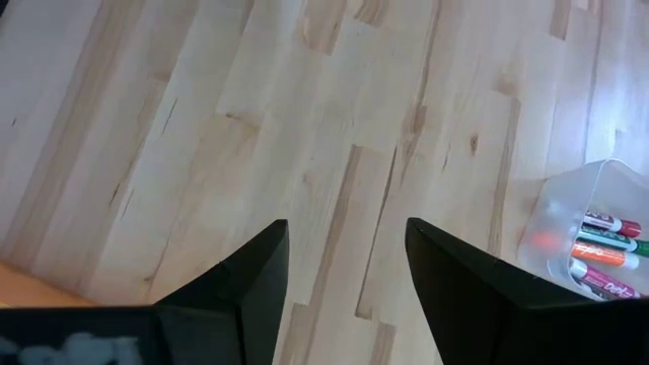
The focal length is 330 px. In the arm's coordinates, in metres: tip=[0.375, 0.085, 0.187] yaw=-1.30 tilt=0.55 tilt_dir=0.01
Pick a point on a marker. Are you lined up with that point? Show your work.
Marker: pixel (625, 227)
Going straight down, the gripper lands at: (300, 237)
Offset right in the picture ≈ 0.354 m
Offset up in the picture ≈ 0.010 m
Picture right, in the arm's axes = (cos(yaw), sin(yaw)) = (cos(-1.30), sin(-1.30)) = (0.267, -0.964)
Picture up, in the arm's axes = (-sin(yaw), cos(yaw)) = (0.964, 0.267)
Move = offset right · picture right + offset up · picture up = 0.354 · (0.267, -0.964) + 0.010 · (0.964, 0.267) = (0.104, -0.339) m
Target = tip + move = (0.375, 0.085) + (0.104, -0.339) = (0.479, -0.254) m
Distance to move = √(0.104² + (-0.339)²) = 0.355 m
Lined up (within 0.02 m)? 0.355 ≥ 0.02, so no
